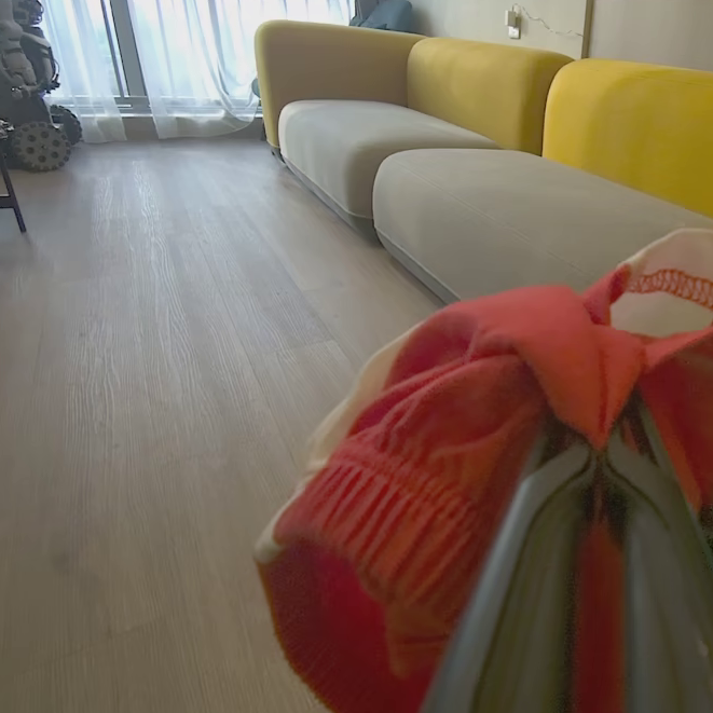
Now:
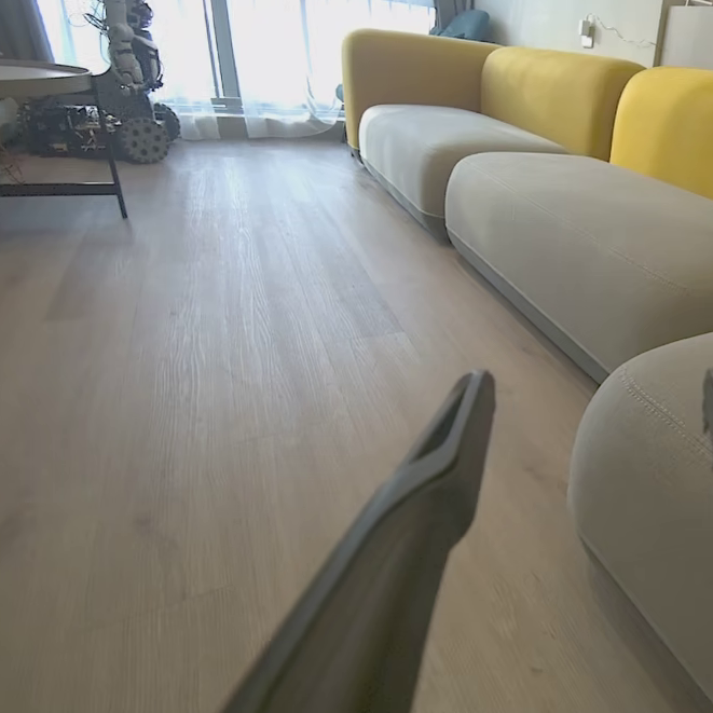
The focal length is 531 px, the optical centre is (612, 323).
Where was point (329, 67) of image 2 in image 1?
[243, 61]
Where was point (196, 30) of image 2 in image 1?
[94, 25]
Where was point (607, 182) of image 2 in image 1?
[538, 178]
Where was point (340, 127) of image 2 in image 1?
[258, 124]
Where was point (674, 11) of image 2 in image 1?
[599, 2]
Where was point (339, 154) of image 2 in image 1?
[258, 153]
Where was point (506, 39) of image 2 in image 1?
[430, 29]
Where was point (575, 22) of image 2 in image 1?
[501, 12]
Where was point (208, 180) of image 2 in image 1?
[115, 186]
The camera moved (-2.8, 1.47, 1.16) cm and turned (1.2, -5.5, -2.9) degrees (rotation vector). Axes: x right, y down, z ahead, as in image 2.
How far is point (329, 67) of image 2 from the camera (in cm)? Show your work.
In image 1: (243, 61)
Lens distortion: too large to triangulate
Estimated depth ≈ 323.2 cm
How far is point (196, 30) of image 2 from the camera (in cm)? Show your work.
In image 1: (94, 25)
Lens distortion: too large to triangulate
Estimated depth ≈ 279.9 cm
